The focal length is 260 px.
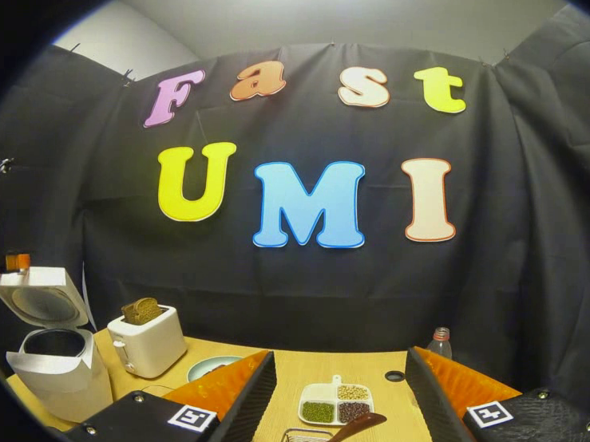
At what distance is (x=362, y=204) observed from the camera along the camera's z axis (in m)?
0.740

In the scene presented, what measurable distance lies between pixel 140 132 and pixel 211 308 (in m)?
0.883

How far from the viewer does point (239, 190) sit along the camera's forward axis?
82.3 centimetres

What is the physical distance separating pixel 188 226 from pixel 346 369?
0.713m

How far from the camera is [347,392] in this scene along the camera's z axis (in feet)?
1.379

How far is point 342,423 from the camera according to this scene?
0.320 metres

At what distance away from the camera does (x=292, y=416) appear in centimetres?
36.5

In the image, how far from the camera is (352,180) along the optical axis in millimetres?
756

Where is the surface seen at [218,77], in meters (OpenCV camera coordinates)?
(-0.352, -0.690, 0.898)

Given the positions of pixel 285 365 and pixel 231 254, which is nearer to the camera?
pixel 285 365

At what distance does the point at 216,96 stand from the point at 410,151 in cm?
76.8

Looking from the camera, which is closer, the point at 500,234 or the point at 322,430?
the point at 322,430

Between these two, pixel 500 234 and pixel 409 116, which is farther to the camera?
pixel 409 116

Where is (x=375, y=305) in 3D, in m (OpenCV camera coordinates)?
(0.234, 0.282, 0.693)

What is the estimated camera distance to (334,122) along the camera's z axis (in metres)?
0.795

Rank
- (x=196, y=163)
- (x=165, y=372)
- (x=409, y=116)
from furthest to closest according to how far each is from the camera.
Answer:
1. (x=196, y=163)
2. (x=409, y=116)
3. (x=165, y=372)

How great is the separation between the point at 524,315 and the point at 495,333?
11.5 cm

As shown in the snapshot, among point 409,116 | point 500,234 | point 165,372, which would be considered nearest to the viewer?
point 165,372

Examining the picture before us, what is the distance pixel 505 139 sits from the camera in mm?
628

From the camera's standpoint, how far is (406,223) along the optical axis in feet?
2.315

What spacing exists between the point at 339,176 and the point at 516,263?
2.055 ft

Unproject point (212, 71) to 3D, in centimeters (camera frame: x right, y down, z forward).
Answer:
(-39.3, -74.8, 90.9)

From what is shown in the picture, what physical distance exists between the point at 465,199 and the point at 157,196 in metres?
1.072
